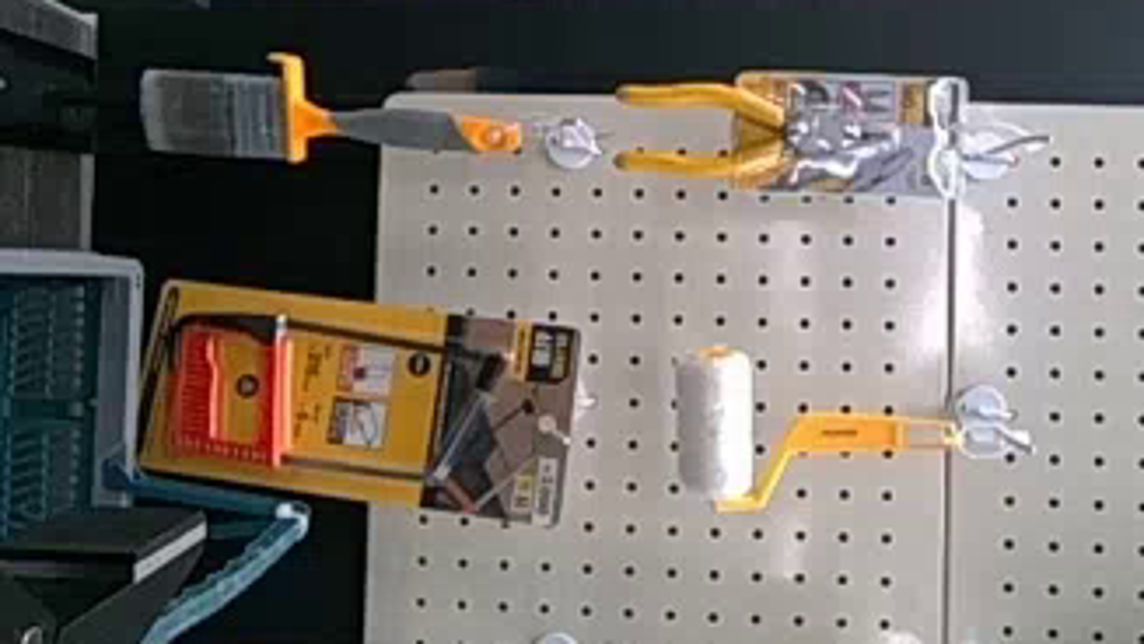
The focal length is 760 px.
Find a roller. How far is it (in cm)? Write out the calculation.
Position in the image: (711, 372)
Opposite edges: (680, 428), (956, 428)
Span in the image = 956 − 680 = 276 px
True span ≈ 16.0 cm
Distance = focal length × true span ÷ span in the image = 760 × 16.0 ÷ 276 = 44.1 cm
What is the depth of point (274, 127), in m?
0.458
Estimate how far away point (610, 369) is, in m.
0.527
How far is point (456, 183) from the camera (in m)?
0.534
